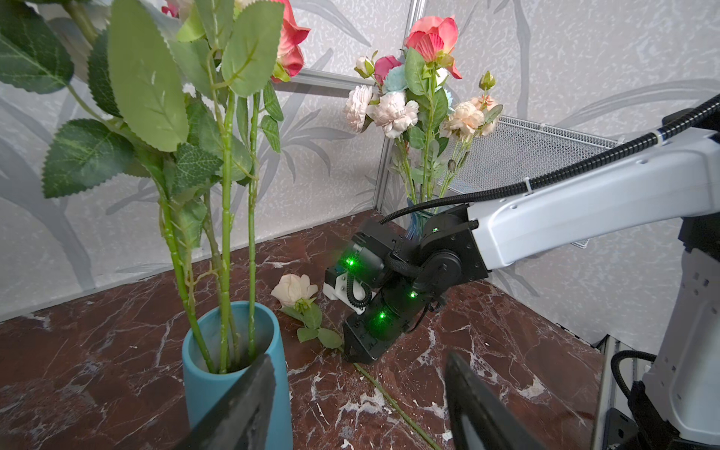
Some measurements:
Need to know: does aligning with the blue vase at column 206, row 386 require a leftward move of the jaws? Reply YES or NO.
YES
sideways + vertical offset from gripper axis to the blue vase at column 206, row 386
10.6 cm to the left; 8.8 cm down
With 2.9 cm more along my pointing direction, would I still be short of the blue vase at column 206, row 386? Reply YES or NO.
YES
